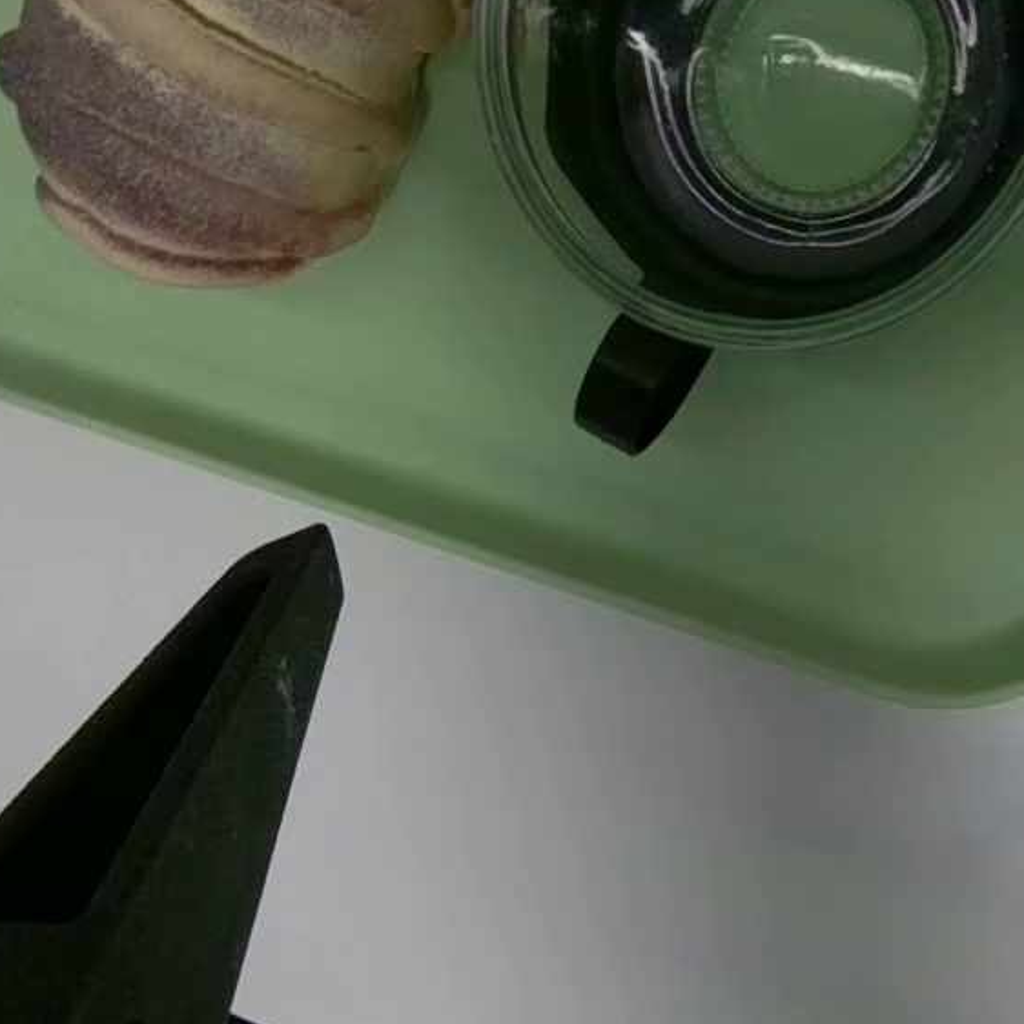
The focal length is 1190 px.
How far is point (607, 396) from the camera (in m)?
0.174
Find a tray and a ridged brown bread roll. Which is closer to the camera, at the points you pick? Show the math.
Tray: pixel (888, 518), depth ~ 20.8 cm
Ridged brown bread roll: pixel (208, 71), depth ~ 16.9 cm
Depths: 16.9 < 20.8
Closer: ridged brown bread roll
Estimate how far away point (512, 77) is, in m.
0.154
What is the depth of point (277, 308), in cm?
22.4
